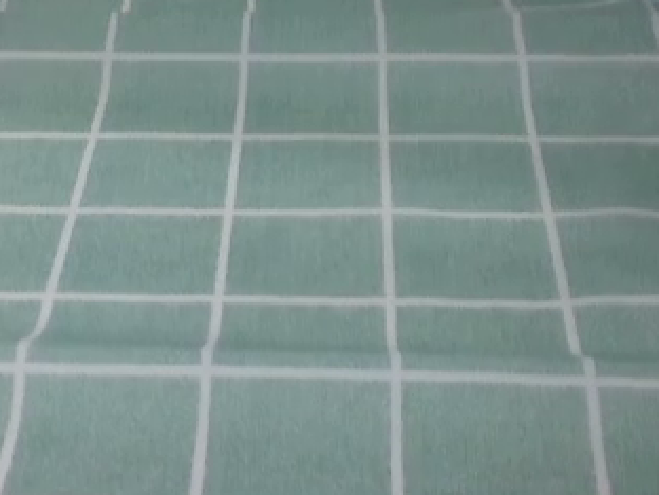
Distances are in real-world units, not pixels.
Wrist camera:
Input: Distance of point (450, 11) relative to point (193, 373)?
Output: Approximately 20.5 centimetres.
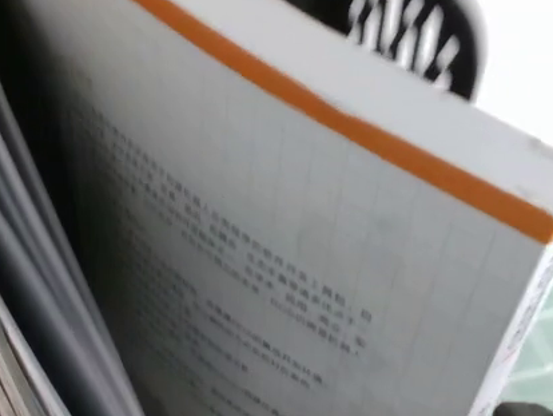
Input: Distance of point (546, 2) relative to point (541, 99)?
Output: Approximately 10.7 centimetres.
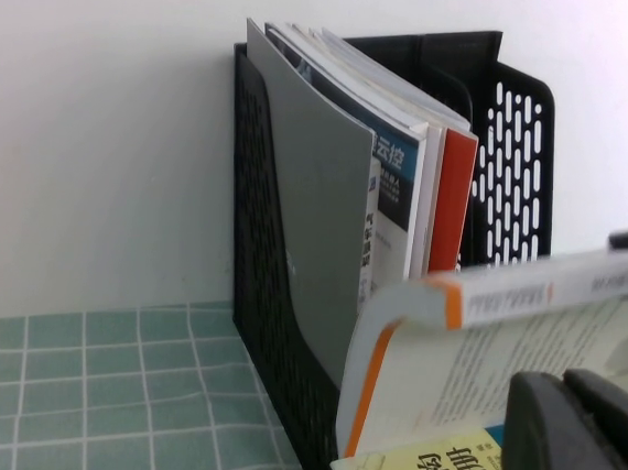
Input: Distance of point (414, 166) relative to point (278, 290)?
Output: Approximately 21.6 centimetres.
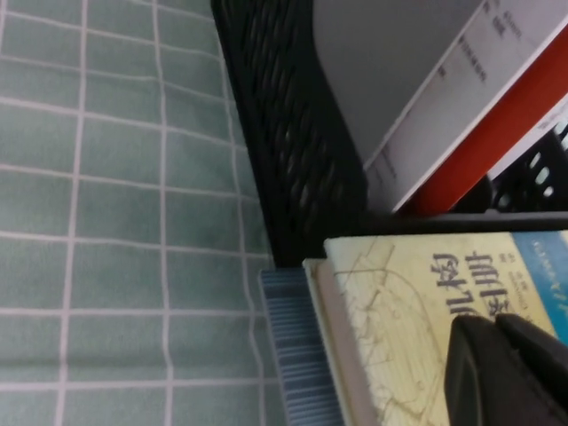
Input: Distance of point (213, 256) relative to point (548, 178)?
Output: Approximately 24.4 centimetres.
